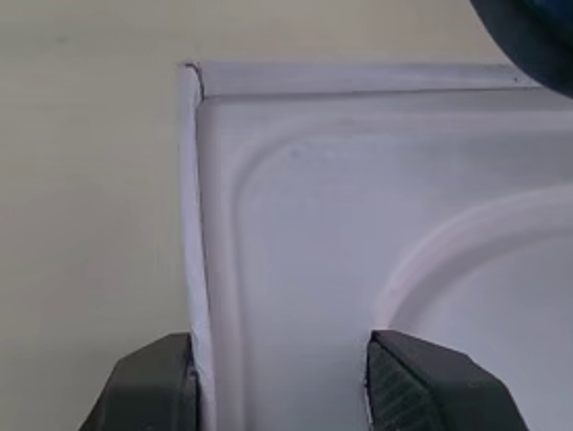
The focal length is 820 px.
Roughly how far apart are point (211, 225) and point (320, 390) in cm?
2.6

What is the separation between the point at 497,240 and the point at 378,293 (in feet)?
0.07

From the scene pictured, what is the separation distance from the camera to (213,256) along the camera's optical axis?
0.10 m

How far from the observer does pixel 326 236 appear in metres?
0.11

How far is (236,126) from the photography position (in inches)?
4.45

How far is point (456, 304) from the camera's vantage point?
0.366ft

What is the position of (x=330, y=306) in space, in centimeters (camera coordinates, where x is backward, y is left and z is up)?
(-10.5, -0.6, -1.2)

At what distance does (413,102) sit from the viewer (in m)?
0.12

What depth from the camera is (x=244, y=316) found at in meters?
0.10

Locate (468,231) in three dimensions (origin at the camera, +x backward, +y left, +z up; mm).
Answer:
(-115, -25, -3)

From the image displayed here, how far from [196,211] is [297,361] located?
0.94 inches

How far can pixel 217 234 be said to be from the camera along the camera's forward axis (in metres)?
0.11

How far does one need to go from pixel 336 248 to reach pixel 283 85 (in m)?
0.03

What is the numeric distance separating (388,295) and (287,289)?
0.045 feet

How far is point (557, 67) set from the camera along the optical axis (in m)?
0.08

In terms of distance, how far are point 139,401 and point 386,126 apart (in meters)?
0.06

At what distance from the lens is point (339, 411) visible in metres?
0.10

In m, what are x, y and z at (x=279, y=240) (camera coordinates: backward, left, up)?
(-0.108, 0.001, -0.003)
